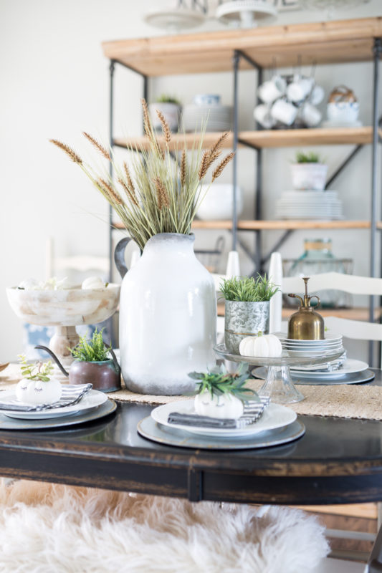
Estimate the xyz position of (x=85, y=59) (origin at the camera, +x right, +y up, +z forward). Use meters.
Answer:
(-0.55, 1.18, 3.43)

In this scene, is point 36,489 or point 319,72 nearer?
point 36,489

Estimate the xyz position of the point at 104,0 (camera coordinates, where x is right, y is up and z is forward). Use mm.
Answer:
(-439, 1463, 3369)

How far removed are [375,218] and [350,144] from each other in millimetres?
411

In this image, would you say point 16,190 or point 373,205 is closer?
point 373,205

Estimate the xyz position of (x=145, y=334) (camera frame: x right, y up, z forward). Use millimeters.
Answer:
(-85, -88, 1218)

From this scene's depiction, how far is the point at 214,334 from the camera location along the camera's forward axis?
4.15 feet

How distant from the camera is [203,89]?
3.25 meters

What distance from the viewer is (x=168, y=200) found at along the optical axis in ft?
4.09

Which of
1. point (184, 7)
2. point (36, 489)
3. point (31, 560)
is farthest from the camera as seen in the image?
point (184, 7)

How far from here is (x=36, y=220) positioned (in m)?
3.56

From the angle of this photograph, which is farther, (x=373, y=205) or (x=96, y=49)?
(x=96, y=49)

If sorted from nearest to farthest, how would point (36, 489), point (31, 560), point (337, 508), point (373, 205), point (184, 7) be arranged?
point (31, 560) → point (36, 489) → point (337, 508) → point (373, 205) → point (184, 7)

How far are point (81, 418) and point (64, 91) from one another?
9.13ft

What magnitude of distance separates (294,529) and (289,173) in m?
2.31

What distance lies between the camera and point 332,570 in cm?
108

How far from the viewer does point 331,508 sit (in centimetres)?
194

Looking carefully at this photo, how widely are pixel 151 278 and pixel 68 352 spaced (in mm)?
358

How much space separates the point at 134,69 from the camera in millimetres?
3189

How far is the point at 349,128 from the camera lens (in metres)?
2.74

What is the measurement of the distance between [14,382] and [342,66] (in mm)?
2306

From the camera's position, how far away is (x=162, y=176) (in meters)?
1.28

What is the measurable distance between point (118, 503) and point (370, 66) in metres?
2.49
